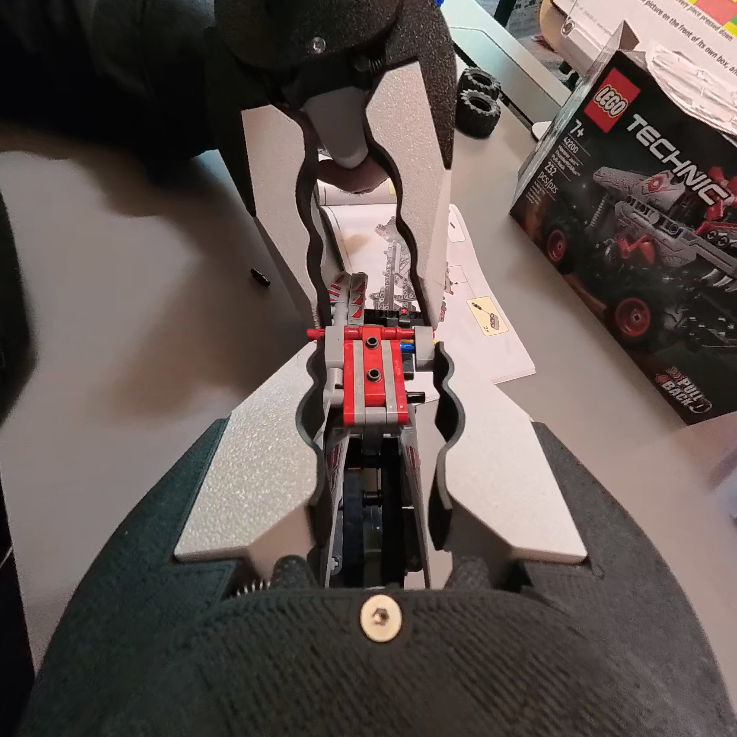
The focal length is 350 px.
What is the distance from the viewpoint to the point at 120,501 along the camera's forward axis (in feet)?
0.589

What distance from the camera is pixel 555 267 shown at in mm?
345

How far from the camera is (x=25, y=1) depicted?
22.9 cm

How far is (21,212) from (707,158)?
1.509 ft

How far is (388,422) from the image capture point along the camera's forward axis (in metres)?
0.131

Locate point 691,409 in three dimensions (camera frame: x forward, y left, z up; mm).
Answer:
(280, -270, -34)

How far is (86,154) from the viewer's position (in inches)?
11.03

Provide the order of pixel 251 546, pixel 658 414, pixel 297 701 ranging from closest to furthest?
pixel 297 701
pixel 251 546
pixel 658 414

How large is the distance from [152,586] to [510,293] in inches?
12.71

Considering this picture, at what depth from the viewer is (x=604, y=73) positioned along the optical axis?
0.856 feet

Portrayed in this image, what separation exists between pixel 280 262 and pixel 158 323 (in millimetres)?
122

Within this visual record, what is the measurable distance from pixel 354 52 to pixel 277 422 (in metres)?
0.145

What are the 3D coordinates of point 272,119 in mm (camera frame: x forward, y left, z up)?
(146, 39, 102)

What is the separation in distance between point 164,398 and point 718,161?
1.253ft

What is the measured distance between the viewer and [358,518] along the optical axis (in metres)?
0.138

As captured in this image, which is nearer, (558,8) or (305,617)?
(305,617)

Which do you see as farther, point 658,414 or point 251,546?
point 658,414

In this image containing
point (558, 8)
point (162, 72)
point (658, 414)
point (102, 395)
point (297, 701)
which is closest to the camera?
point (297, 701)

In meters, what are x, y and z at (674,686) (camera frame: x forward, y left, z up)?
(0.044, -0.041, -0.042)

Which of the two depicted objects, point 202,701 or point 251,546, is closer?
point 202,701

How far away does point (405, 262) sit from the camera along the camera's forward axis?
29.8cm

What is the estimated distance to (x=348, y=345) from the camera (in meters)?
0.148

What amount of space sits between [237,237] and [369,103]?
0.169 metres
